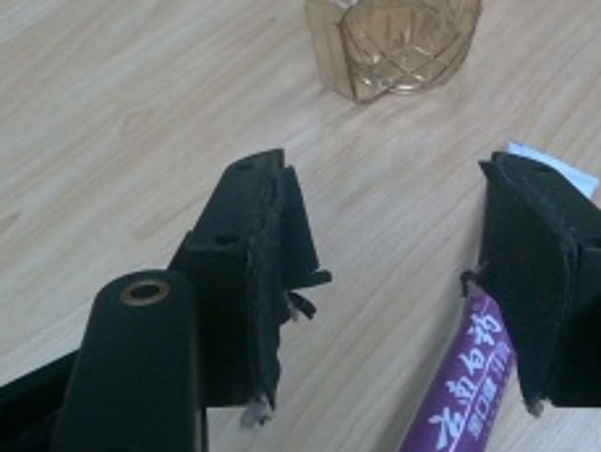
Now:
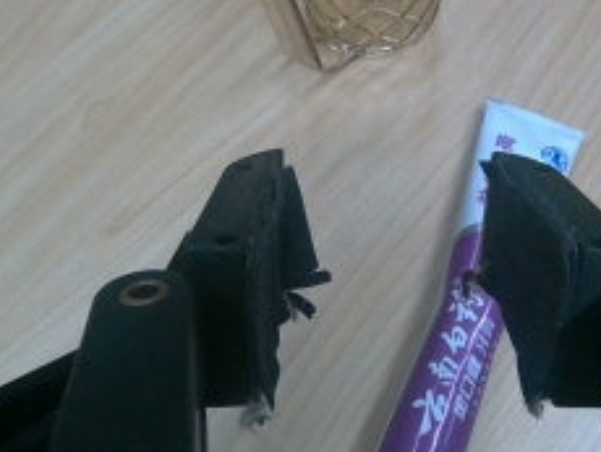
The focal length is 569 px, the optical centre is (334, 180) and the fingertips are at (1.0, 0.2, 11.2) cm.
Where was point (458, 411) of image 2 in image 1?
[473, 430]
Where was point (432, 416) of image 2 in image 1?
[448, 432]
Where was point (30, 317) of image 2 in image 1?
[55, 311]
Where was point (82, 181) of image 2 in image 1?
[116, 185]
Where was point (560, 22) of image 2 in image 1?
[579, 77]
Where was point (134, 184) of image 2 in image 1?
[166, 192]
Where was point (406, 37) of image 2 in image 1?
[435, 78]
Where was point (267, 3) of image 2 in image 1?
[316, 33]
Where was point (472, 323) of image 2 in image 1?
[489, 347]
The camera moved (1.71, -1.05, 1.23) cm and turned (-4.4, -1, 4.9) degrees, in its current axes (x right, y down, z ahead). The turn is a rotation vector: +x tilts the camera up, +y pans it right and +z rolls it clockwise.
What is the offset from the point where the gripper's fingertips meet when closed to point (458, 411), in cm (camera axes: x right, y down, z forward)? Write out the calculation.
Same point in image 1: (473, 430)
Lens distortion: small
Without the rotation = (473, 430) rotated by (4.4, 1, -4.9) degrees = (498, 368)
Parallax in y = 368 - 411 = -43 px
Pixels from centre = 368 - 180 = 188 px
Depth = (focal length * move down - pixels from centre * move ahead) / parallax = (569 * (-1.05) - 188 * 1.23) / (-43) = (-597.45 - 231.24) / (-43) = -828.69 / (-43) = 19.3 cm
Right of the camera = (x - centre x) * depth / focal length = (458 - 334) * 19.3 / 569 = 4.2 cm
Down from the camera = (y - centre y) * depth / focal length = (411 - 180) * 19.3 / 569 = 7.8 cm
From the fingertips = (right, down, depth) - fingertips = (4.2, 7.8, 19.3) - (1.0, 0.2, 11.2) = (3.2, 7.6, 8.1) cm
Would the fingertips close on that exact spot? no
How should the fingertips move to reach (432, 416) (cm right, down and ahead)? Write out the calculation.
Same point in image 1: (448, 432)
Lens distortion: small
Without the rotation = (448, 432) rotated by (4.4, 1, -4.9) degrees = (474, 372)
Parallax in y = 372 - 416 = -44 px
Pixels from centre = 372 - 180 = 192 px
Depth = (focal length * move down - pixels from centre * move ahead) / parallax = (569 * (-1.05) - 192 * 1.23) / (-44) = (-597.45 - 236.16) / (-44) = -833.61 / (-44) = 18.9 cm
Right of the camera = (x - centre x) * depth / focal length = (432 - 334) * 18.9 / 569 = 3.3 cm
Down from the camera = (y - centre y) * depth / focal length = (416 - 180) * 18.9 / 569 = 7.8 cm
From the fingertips = (right, down, depth) - fingertips = (3.3, 7.8, 18.9) - (1.0, 0.2, 11.2) = (2.3, 7.6, 7.7) cm
Would the fingertips close on that exact spot? no
